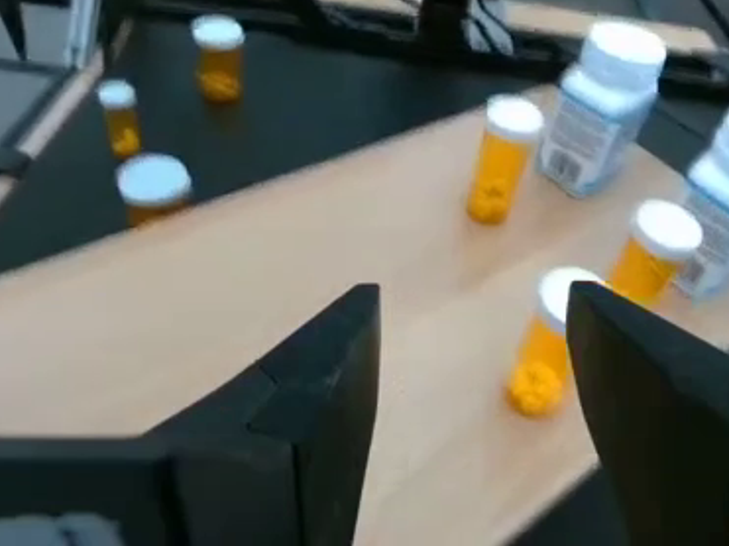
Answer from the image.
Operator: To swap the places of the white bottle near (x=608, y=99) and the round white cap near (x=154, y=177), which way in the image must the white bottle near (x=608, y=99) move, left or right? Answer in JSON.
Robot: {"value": "left"}
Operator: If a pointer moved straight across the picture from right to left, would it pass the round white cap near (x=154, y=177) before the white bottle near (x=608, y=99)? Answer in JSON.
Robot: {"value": "no"}
